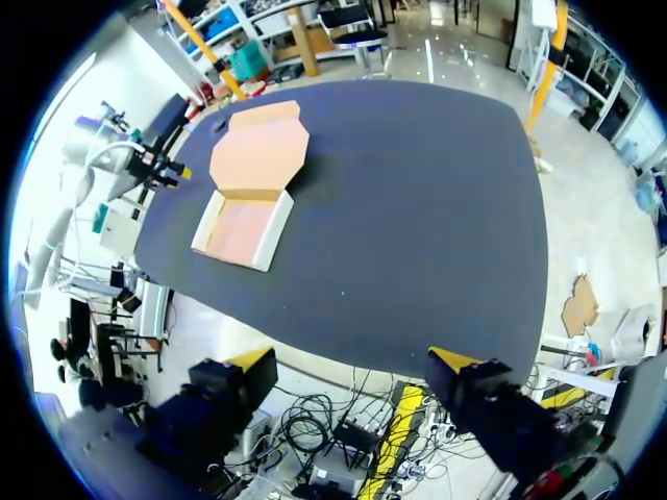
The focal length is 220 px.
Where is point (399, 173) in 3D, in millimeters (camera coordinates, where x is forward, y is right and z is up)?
(361, 92, 170)

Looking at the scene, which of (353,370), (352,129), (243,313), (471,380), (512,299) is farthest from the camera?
(353,370)

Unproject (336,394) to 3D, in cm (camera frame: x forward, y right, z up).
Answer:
(90.5, -6.0, -59.7)

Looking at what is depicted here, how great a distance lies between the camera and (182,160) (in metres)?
0.57

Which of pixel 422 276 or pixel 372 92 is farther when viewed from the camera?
pixel 372 92

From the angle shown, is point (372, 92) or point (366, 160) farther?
point (372, 92)

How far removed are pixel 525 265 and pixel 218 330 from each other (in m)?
1.53

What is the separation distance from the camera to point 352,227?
1.160 feet

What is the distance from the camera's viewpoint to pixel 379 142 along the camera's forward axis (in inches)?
15.27

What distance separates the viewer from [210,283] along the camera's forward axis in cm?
39.4

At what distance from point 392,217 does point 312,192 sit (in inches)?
6.22

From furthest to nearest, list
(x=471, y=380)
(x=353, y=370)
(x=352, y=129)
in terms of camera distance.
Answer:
(x=353, y=370) > (x=352, y=129) > (x=471, y=380)

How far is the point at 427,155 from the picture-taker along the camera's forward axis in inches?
14.15

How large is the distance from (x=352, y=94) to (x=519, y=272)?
0.57 meters

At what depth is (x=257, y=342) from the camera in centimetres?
112.6

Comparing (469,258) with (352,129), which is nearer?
(469,258)

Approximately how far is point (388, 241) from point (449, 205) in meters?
0.12

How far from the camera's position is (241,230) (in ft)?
1.31

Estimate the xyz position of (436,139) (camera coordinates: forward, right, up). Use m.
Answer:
(0.366, 0.179, 0.263)

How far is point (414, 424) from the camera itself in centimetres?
84.6

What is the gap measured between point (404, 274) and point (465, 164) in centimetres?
25.1

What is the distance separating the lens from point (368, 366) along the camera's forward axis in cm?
29.9

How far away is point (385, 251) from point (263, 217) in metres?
0.24
